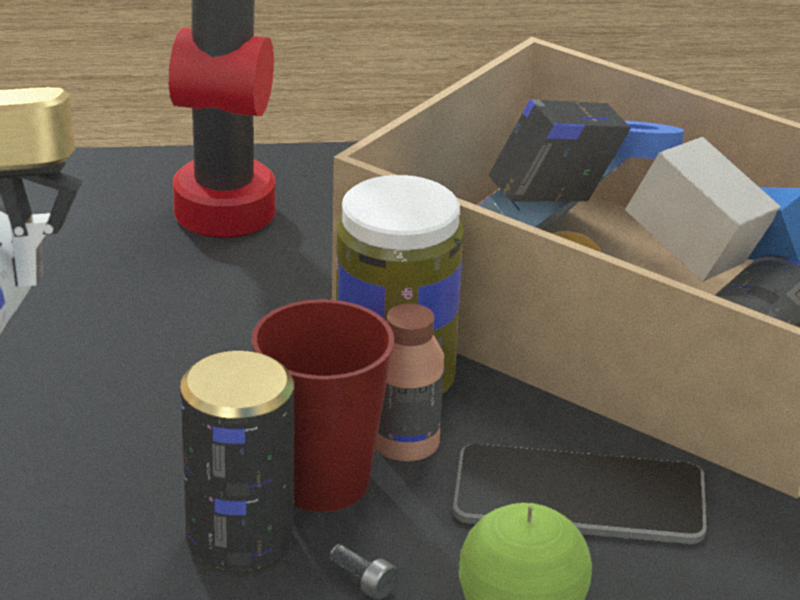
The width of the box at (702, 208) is 0.3 ft.
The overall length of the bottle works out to 0.3 ft.
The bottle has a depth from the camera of 4.0 ft.
